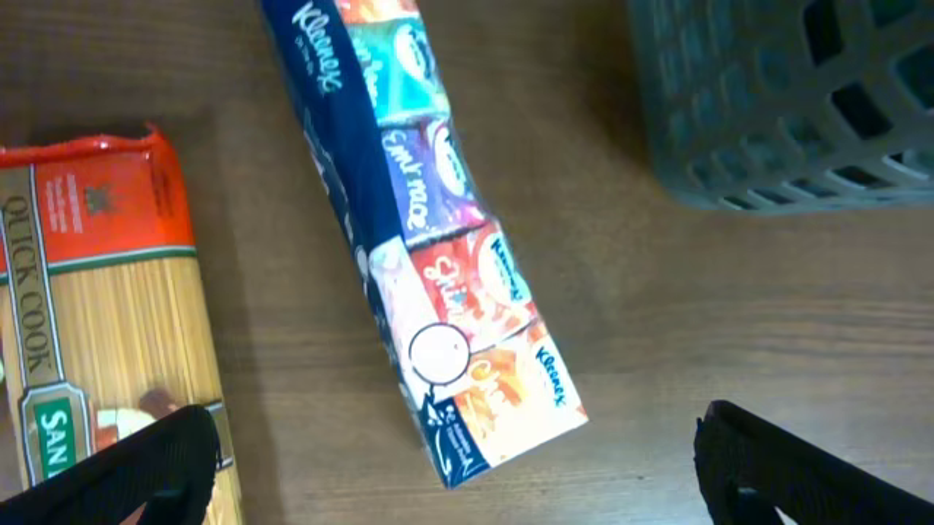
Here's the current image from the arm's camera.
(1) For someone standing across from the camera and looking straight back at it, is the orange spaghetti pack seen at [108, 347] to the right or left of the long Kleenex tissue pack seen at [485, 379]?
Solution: right
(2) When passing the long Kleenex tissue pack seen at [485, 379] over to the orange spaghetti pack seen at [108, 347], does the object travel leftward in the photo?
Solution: yes
